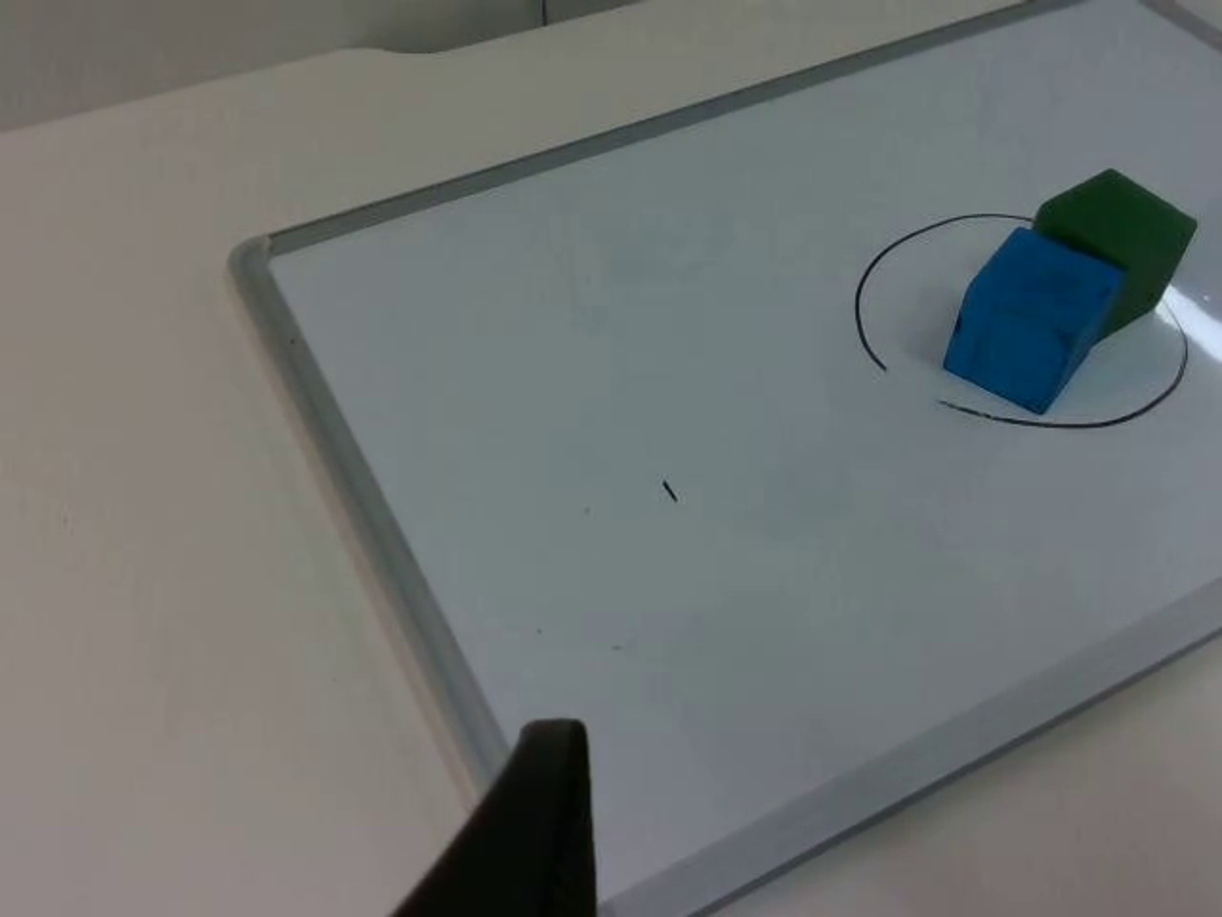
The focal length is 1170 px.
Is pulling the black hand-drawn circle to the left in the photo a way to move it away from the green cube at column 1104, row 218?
Yes.
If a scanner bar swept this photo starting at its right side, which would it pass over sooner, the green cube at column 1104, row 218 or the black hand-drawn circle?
The green cube.
